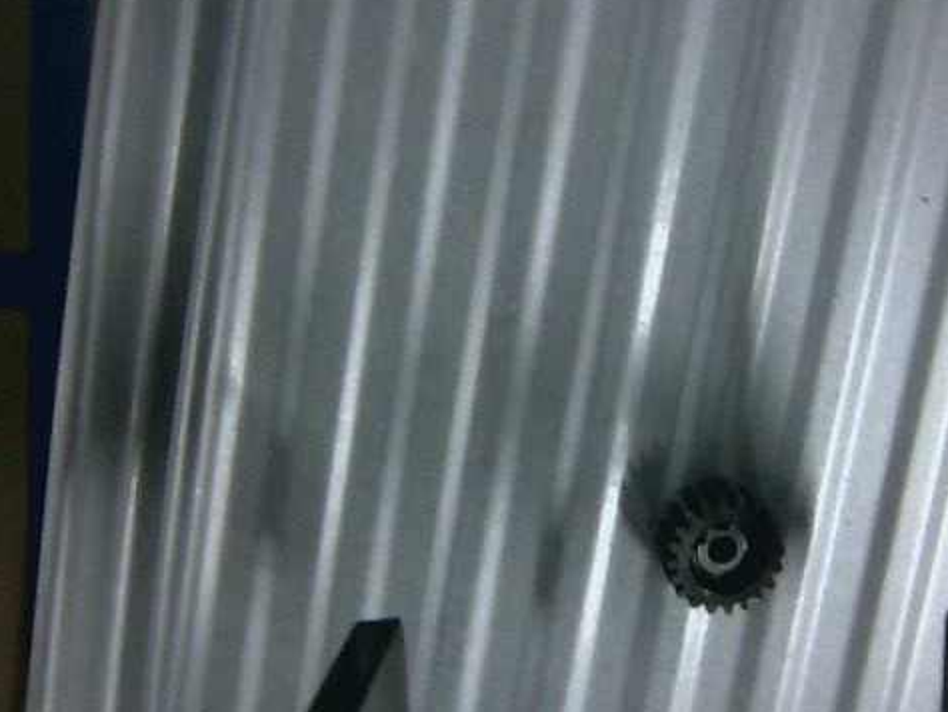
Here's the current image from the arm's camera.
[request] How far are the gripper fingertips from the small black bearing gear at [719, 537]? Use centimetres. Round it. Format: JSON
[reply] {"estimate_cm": 2}
